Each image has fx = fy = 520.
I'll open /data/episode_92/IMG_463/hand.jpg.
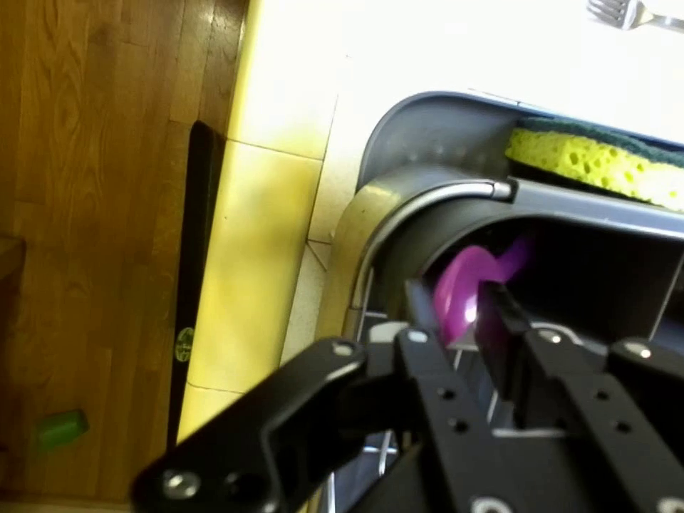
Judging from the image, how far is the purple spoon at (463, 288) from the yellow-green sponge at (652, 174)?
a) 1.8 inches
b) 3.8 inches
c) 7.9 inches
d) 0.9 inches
b
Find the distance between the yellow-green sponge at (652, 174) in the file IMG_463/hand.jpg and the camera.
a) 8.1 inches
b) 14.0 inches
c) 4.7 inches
a
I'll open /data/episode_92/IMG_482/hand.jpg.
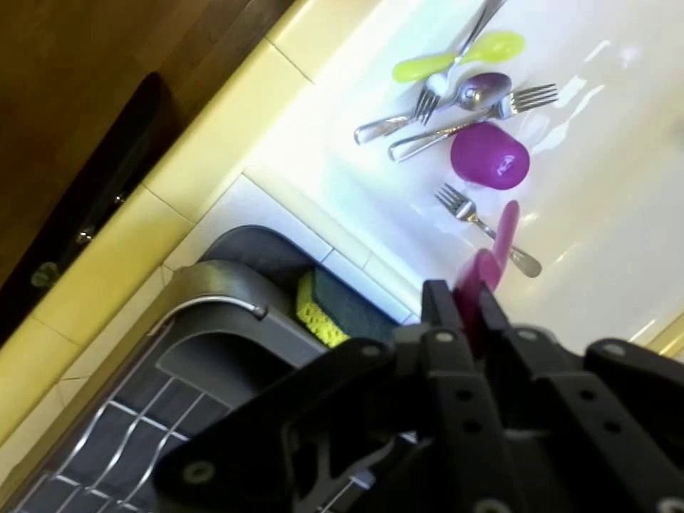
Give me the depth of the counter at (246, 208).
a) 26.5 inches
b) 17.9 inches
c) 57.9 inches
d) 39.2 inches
b
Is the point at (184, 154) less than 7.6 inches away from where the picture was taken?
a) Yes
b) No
b
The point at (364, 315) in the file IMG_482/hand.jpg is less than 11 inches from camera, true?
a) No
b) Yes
a
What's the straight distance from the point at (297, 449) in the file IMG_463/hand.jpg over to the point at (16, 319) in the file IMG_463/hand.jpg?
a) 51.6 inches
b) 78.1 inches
a
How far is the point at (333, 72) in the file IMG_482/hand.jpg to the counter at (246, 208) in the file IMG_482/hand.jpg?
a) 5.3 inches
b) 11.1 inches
a
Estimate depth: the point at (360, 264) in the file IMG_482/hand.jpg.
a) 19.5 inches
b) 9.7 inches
a
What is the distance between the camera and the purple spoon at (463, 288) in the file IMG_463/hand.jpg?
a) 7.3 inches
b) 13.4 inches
a
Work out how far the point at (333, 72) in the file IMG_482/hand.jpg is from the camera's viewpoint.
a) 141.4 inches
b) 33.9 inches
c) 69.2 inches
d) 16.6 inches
d
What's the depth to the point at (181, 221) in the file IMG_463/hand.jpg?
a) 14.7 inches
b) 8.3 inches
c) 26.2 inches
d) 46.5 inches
d
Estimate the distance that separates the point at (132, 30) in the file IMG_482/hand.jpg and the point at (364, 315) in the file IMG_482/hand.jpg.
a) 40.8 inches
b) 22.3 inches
a
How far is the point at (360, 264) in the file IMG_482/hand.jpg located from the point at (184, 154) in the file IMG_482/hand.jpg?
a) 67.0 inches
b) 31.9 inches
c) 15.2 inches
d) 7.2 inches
d
